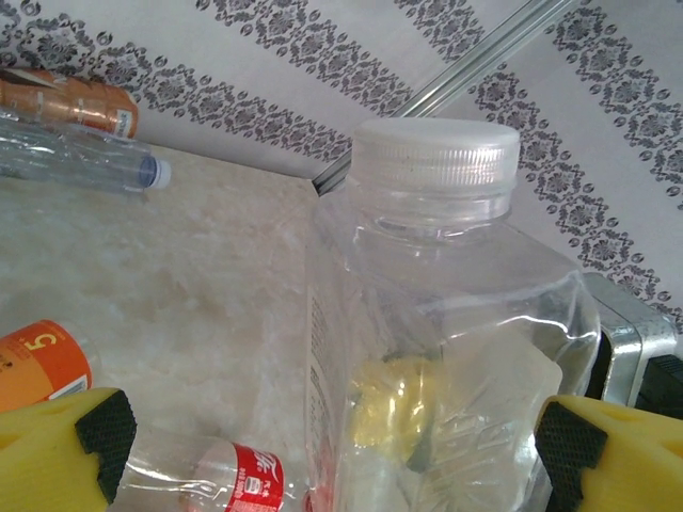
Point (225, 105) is 7.5 cm above the table.
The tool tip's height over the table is 27.3 cm.
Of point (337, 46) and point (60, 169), point (60, 169) is lower.
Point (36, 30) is 7.8 cm above the table.
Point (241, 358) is 0.0 cm above the table.
